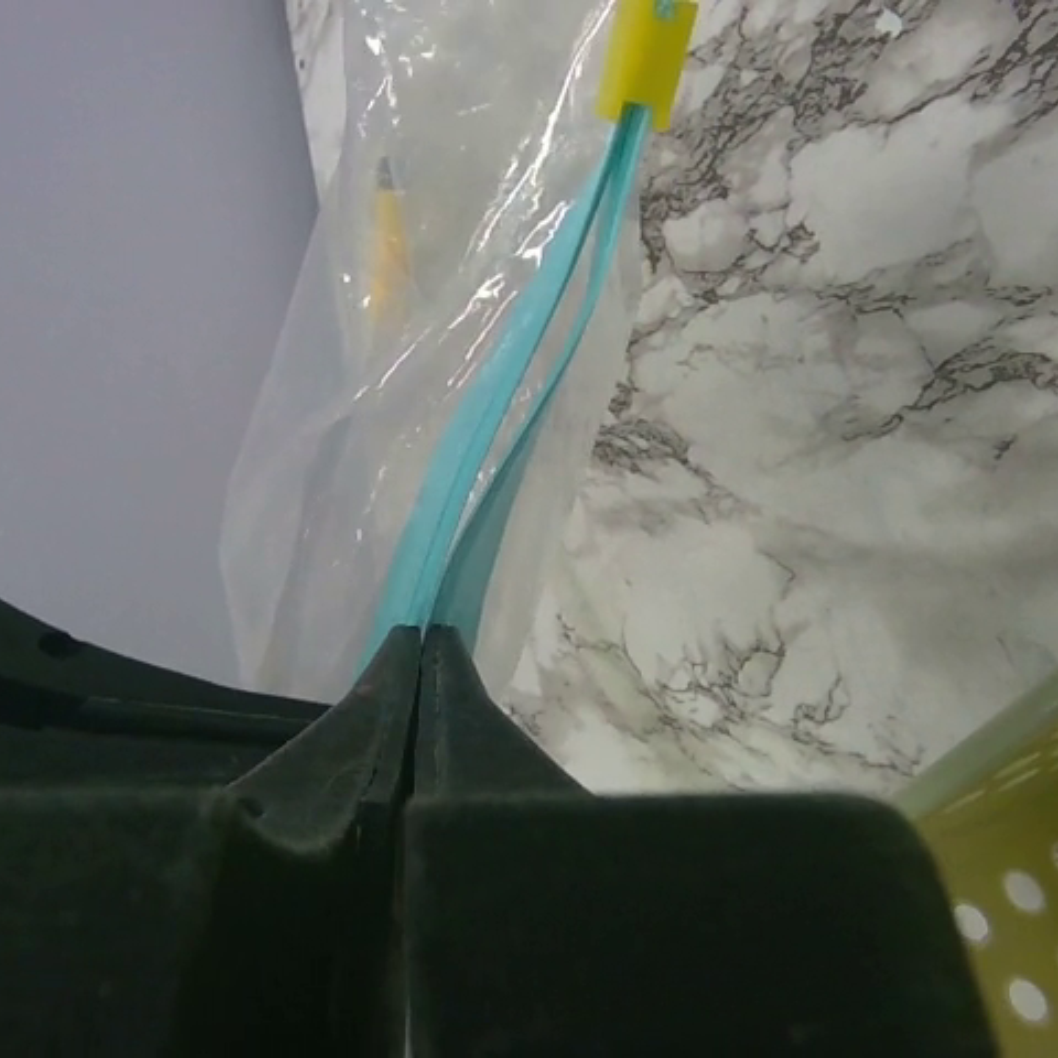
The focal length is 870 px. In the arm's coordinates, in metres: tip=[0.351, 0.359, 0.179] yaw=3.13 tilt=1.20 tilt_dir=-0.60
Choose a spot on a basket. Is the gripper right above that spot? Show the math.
Basket: pixel (995, 805)
Where the gripper would land: (1021, 520)
Offset right in the image: about 0.039 m, after correcting for the viewing angle (in raw pixels, the point is left of the landing spot)
Offset up in the image: about -0.039 m
Image right, in the arm's axes = (cos(yaw), sin(yaw)) = (cos(3.13), sin(3.13)) = (-1.000, 0.012)
Image up, in the arm's axes = (-sin(yaw), cos(yaw)) = (-0.012, -1.000)
Move = offset right * image right + offset up * image up = 0.039 * (-1.000, 0.012) + (-0.039) * (-0.012, -1.000) = (-0.039, 0.039) m
New position = tip + move = (0.351, 0.359) + (-0.039, 0.039) = (0.312, 0.398) m
Length of the move = sqrt((-0.039)^2 + 0.039^2) = 0.055 m
Lined up (within 0.02 m)? 0.055 >= 0.02, so no
